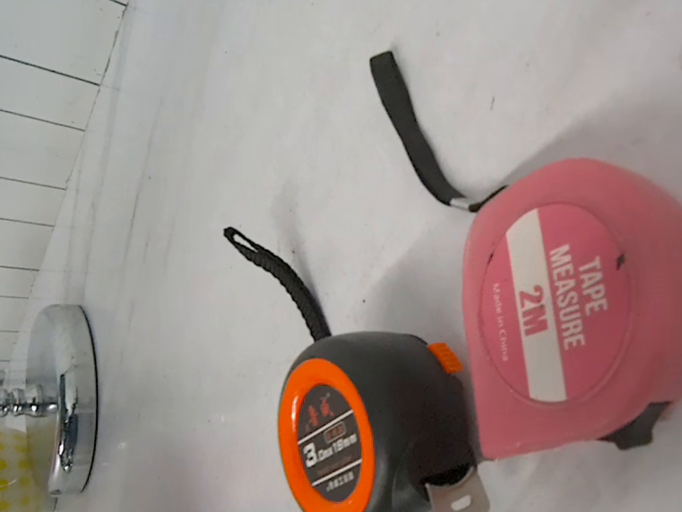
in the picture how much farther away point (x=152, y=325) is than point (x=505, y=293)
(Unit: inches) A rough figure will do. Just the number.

11

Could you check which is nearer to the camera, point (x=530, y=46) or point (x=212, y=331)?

point (x=530, y=46)

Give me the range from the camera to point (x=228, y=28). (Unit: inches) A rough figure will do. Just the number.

13

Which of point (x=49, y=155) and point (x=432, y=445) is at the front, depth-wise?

point (x=432, y=445)

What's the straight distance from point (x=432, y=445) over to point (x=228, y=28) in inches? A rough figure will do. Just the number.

10

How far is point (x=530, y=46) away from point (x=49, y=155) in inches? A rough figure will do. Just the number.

22

